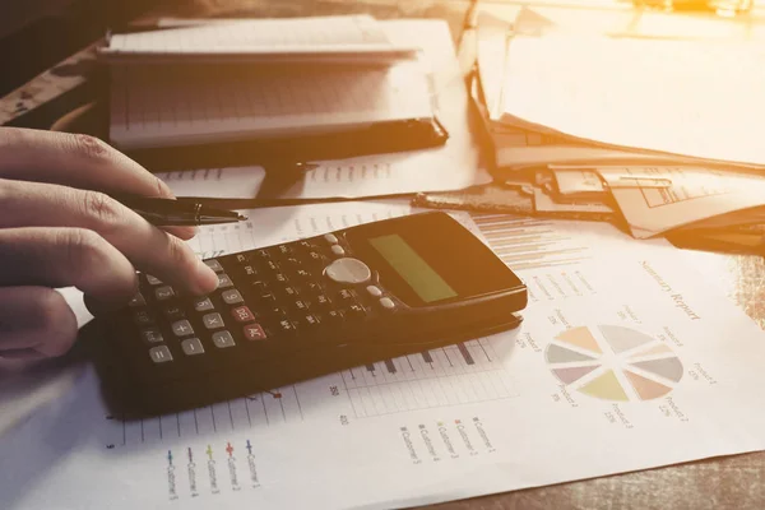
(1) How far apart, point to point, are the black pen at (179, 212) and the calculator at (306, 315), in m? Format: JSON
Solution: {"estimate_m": 0.062}
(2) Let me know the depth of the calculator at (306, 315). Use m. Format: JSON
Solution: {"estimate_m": 0.433}
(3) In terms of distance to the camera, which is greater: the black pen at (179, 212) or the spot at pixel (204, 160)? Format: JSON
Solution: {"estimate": "spot at pixel (204, 160)"}
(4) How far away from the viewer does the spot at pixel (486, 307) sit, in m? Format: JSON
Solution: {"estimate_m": 0.444}
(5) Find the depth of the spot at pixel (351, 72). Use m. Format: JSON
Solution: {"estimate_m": 0.625}
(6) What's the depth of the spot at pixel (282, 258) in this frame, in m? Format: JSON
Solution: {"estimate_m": 0.463}
